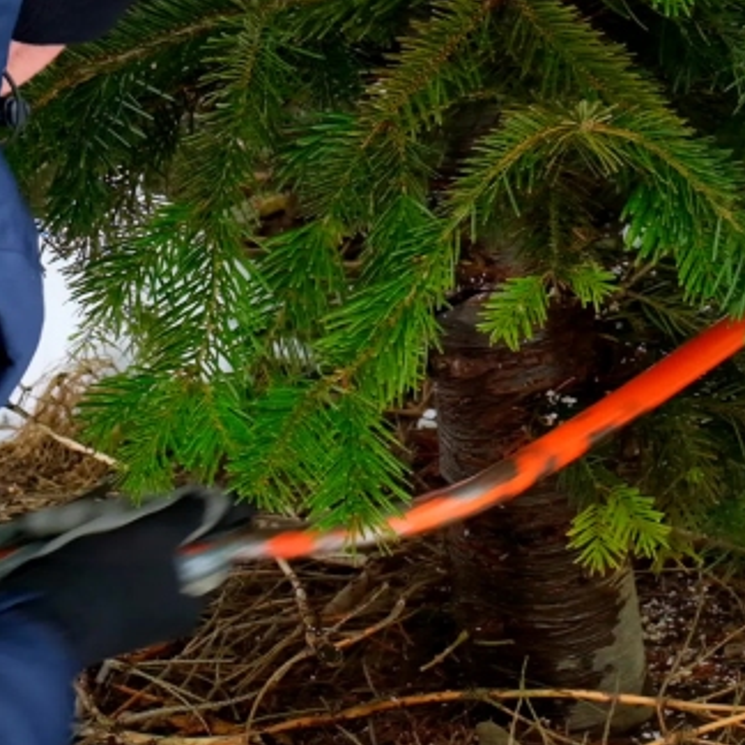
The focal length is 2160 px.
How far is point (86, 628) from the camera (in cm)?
124.6
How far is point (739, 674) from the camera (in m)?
1.895
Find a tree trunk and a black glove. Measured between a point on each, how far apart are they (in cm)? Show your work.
Tree trunk: at (530, 530), depth ≈ 176.3 cm
Black glove: at (116, 569), depth ≈ 126.1 cm
Difference in the image plane ≈ 28.7 cm
Depth difference = 176.3 − 126.1 = 50.2 cm
Distance = √(difference in the image plane² + depth difference²) = √(28.7² + 50.2²) = 57.8 cm
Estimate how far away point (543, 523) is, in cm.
175.4
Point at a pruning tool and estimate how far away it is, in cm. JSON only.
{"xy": [428, 504], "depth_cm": 144.3}
